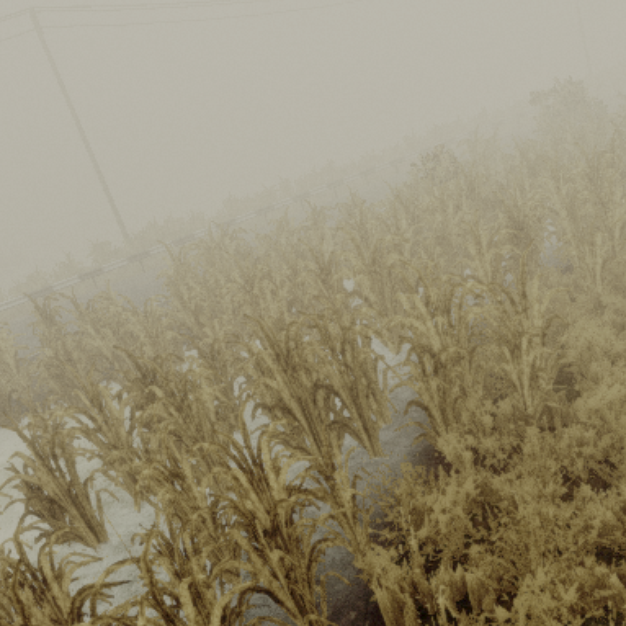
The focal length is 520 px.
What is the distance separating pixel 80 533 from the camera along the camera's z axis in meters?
5.45

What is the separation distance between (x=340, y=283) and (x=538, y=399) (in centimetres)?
371

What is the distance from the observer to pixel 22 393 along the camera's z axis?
10249mm

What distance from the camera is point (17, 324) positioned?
18.8 meters

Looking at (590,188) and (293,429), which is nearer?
(293,429)

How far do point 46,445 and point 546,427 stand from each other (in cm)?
512

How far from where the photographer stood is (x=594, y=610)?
10.8 ft

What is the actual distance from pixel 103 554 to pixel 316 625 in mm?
3259

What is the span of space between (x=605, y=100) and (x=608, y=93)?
7.02 m

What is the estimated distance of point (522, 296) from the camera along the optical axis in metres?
5.02

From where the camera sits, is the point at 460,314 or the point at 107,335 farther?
the point at 107,335

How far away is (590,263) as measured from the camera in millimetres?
6905

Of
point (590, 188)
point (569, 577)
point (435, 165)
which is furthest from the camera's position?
point (435, 165)

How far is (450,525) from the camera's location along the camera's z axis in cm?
380

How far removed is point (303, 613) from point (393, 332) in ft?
15.8

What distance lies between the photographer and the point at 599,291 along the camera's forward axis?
7017 mm

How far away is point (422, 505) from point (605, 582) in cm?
131

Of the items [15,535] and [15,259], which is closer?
[15,535]

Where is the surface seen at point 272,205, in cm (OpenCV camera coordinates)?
(-185, -502, 2432)

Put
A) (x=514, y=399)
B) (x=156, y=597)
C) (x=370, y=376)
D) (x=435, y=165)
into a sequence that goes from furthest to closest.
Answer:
1. (x=435, y=165)
2. (x=370, y=376)
3. (x=514, y=399)
4. (x=156, y=597)

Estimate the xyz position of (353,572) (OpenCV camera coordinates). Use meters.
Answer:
(0.35, 2.13, 4.32)

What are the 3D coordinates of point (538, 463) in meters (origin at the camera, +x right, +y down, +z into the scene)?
(1.81, 1.20, 4.13)

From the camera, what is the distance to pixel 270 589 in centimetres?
346
